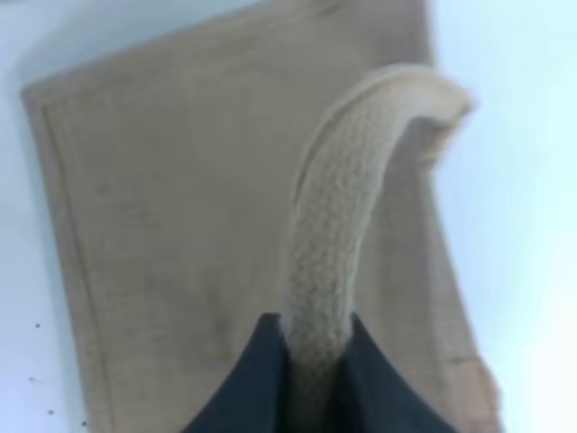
[request] If I'm looking through this camera, how far away is the spot at (194, 123)? Reply in plain English.
[reply] Around 37.0 cm.
[request] Could you tell me how far apart the spot at (194, 123) and the spot at (215, 130) really are? Reply in plain English.
[reply] It's about 1.5 cm.
[request] Need depth of the spot at (181, 397) from the camera. Reply in plain English.
[reply] I'd say 37.8 cm.
[request] Give me the direct distance from the spot at (103, 349) to the spot at (94, 322). Reply in plain English.
[reply] Close to 2.0 cm.
[request] What is the distance between the camera and the spot at (94, 322)? Reply in plain English.
[reply] Close to 38.3 cm.
[request] Estimate how far from the lens the spot at (572, 94) is. Reply in plain English.
[reply] The camera is 38.7 cm from the spot at (572, 94).
[request] I want to know how far the spot at (215, 130) is from the camera. Reply in plain English.
[reply] Maybe 36.8 cm.
[request] Judge whether the spot at (567, 139) lies more than 30 cm away from the camera.
[reply] yes
